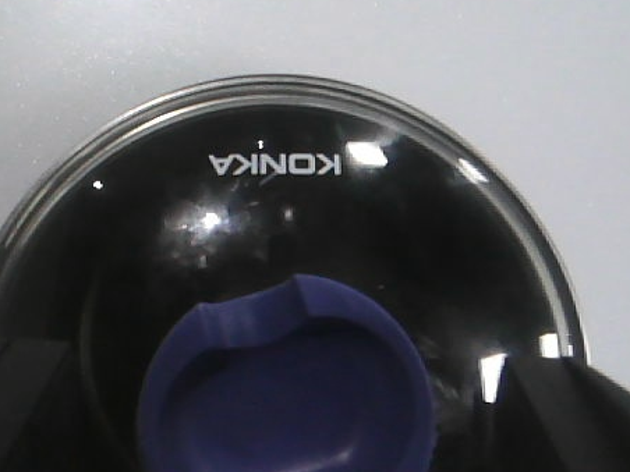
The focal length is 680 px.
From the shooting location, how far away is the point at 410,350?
145mm

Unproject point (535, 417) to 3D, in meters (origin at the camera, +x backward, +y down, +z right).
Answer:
(-0.094, 0.024, 0.030)

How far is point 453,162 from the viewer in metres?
0.194

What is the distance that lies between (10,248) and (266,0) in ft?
0.523

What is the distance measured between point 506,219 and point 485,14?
0.450 feet

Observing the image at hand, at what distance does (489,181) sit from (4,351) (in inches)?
5.45

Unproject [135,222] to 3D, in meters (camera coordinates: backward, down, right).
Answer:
(-0.186, -0.004, -0.049)

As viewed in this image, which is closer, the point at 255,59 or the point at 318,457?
the point at 318,457

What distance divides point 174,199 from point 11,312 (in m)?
0.055

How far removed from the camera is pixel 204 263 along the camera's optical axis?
0.184 meters

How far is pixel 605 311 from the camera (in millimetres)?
293

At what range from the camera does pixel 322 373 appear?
0.148 metres

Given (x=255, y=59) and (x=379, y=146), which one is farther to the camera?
(x=255, y=59)

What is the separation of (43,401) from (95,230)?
0.100 m

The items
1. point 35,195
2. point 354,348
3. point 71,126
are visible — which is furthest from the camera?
point 71,126

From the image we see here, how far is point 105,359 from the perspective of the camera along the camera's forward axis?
0.600 ft

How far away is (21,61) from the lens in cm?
27.8

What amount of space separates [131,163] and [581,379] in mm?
132

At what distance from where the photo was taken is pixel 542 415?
9.3 centimetres

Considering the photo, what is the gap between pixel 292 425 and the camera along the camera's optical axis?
0.480 feet

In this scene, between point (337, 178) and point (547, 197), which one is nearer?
point (337, 178)

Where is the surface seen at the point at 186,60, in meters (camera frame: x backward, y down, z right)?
(-0.284, -0.073, -0.054)

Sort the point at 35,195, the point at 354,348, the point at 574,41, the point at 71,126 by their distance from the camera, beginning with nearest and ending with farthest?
1. the point at 354,348
2. the point at 35,195
3. the point at 71,126
4. the point at 574,41
